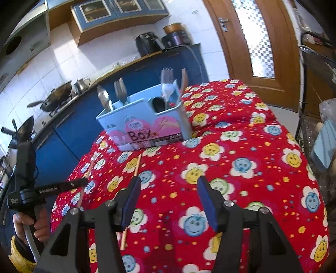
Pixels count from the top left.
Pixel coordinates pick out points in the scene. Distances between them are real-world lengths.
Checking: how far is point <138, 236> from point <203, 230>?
roughly 8.6 cm
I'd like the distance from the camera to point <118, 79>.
Somewhere near 73.9 cm.
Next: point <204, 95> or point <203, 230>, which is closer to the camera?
Point <203, 230> sits closer.
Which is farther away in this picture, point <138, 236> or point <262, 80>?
Point <262, 80>, it's more distant.
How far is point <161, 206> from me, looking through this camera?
The depth is 16.5 cm.
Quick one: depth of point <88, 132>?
Its depth is about 70.2 cm.
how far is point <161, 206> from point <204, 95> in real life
Around 34.5 cm, point to point.
